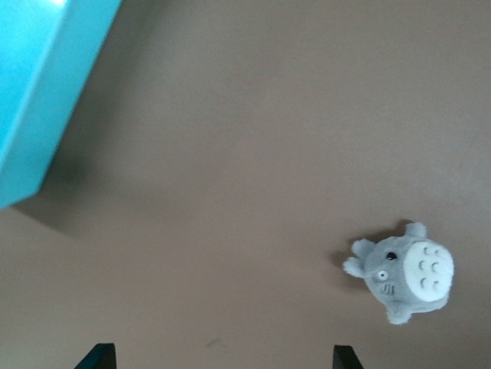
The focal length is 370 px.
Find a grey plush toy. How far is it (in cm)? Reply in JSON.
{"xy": [408, 270], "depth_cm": 37.1}
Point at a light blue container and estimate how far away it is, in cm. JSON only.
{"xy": [20, 52], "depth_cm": 39.0}
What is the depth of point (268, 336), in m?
0.47
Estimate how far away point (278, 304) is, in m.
0.46
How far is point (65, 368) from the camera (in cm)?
48.9
